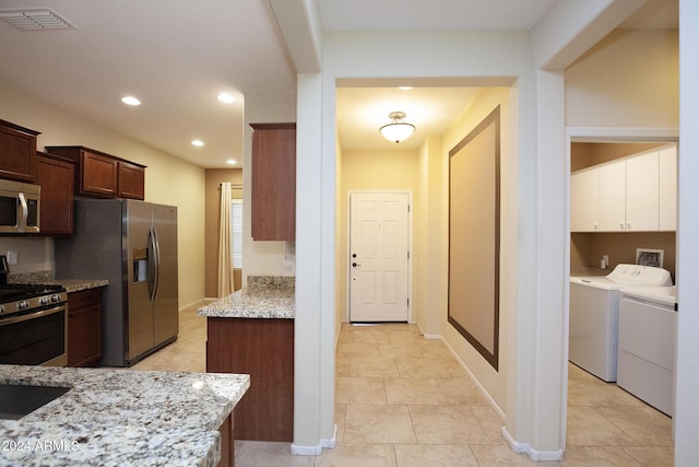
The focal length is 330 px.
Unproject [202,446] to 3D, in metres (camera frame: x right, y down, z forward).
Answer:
(-0.31, 0.45, 0.69)

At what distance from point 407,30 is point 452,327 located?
3102mm

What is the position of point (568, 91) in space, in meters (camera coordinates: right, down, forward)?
(1.38, -0.89, 2.07)

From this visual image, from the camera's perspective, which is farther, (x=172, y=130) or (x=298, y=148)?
(x=172, y=130)

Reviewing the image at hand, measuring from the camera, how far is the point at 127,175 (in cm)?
392

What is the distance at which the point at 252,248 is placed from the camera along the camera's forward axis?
115 inches

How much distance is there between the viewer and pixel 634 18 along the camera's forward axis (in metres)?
1.98

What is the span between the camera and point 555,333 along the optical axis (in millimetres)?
2014

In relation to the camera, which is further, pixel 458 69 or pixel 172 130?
pixel 172 130

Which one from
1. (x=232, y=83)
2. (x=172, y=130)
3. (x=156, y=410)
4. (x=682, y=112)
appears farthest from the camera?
(x=172, y=130)

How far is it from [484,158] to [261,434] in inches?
108

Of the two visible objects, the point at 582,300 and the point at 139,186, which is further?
the point at 139,186

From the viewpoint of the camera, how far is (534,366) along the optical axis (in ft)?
6.64

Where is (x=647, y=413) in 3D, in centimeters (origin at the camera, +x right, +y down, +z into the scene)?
(232, 140, 256)

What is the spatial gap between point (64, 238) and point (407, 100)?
148 inches

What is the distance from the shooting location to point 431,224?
4.39m

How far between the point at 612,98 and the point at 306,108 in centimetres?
194

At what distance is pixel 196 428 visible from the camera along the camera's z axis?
761mm

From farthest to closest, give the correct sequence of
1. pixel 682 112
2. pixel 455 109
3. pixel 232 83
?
pixel 455 109 → pixel 232 83 → pixel 682 112

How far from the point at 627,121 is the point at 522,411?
6.41 ft

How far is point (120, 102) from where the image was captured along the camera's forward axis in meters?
3.21

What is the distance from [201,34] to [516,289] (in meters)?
2.62

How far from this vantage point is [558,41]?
5.89 feet
